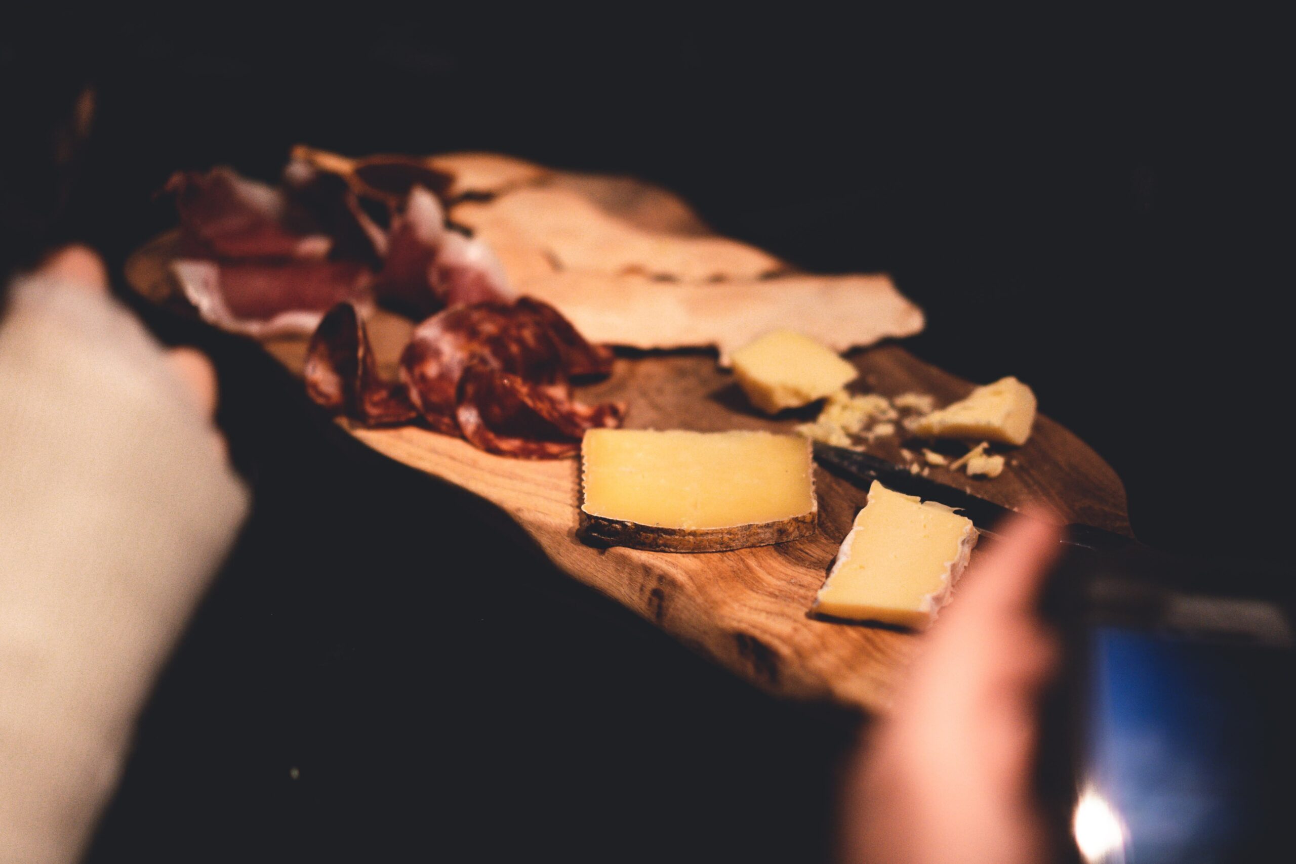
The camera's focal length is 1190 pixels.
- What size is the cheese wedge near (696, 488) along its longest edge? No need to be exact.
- 67 millimetres or so.
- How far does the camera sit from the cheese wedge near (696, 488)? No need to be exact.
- About 347 millimetres.
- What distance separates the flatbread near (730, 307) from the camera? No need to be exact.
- 460 millimetres, roughly.
